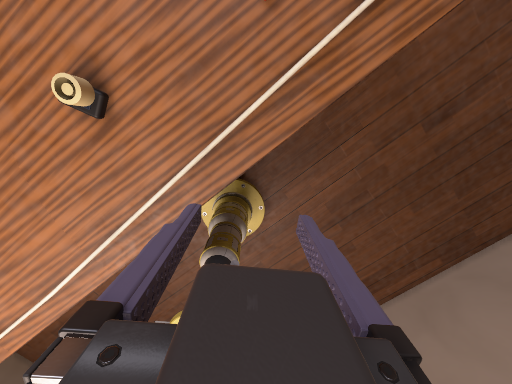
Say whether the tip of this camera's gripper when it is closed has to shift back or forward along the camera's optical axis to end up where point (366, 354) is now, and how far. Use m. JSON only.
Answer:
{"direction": "back", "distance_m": 0.114}

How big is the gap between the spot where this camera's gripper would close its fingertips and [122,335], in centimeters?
12.1

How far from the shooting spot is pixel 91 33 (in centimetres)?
41.2

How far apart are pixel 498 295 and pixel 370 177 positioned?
106.6cm

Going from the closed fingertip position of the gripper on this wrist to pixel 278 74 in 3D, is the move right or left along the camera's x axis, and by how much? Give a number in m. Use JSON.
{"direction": "right", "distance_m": 0.055}

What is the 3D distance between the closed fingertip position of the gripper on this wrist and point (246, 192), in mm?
1096

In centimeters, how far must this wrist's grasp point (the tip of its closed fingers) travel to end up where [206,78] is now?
40.1

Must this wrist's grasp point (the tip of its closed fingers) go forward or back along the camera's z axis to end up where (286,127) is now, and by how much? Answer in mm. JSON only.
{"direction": "forward", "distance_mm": 307}

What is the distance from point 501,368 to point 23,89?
220.0 centimetres

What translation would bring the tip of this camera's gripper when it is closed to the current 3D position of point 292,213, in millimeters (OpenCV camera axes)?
(255, 125, 1193)

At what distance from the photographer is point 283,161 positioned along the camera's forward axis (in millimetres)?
1251

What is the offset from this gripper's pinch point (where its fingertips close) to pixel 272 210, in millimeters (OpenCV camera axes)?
(117, 104, 1184)

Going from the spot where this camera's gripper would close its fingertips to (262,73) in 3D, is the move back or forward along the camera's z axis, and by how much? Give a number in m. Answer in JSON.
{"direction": "forward", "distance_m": 0.272}

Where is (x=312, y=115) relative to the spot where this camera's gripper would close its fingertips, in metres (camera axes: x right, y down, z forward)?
(0.138, -0.202, 0.300)

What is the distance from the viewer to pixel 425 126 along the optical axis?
47.16 inches

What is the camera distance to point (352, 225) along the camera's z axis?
4.575 ft

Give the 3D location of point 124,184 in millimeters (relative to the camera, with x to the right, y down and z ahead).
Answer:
(-339, -19, 511)

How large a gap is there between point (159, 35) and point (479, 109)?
1.708 m

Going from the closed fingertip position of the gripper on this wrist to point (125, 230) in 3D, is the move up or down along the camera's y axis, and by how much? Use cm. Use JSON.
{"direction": "down", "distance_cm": 8.5}

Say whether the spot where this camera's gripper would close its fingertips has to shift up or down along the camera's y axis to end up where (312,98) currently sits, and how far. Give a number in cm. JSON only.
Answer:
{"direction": "up", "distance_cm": 23.7}
